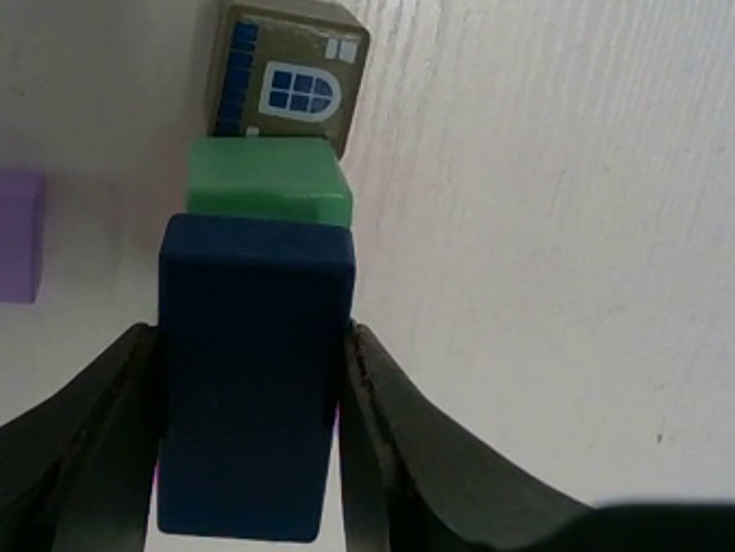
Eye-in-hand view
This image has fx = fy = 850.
Depth reading at the dark blue block at (255, 374)? Measure in mm. A rough figure will do. Answer in a sentence.

The camera sees the dark blue block at (255, 374) at a depth of 140 mm.

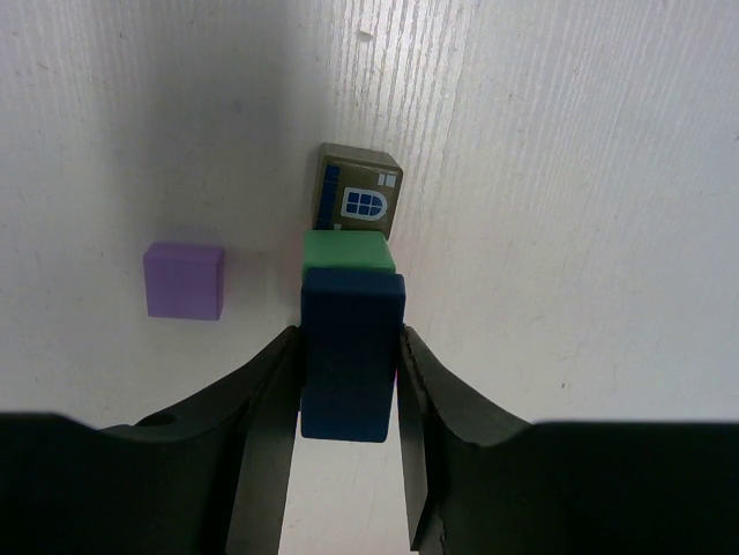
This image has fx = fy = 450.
Depth reading at the olive block at (358, 191)? Measure in mm. A rough figure will do. Answer in a sentence.

The camera sees the olive block at (358, 191) at a depth of 163 mm.

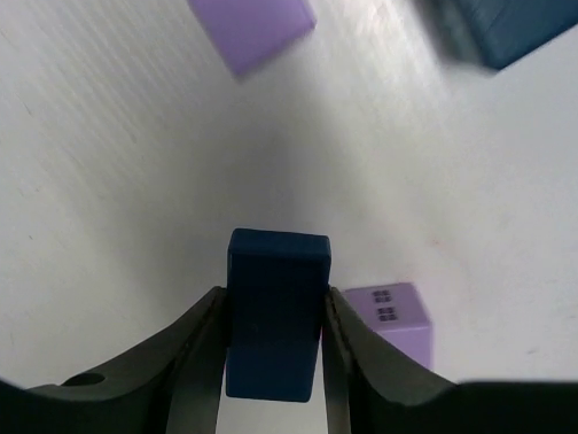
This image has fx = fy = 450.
Depth reading at the dark blue block at (274, 280)? Measure in mm. A rough figure will do. Answer in a sentence.

The camera sees the dark blue block at (274, 280) at a depth of 133 mm.

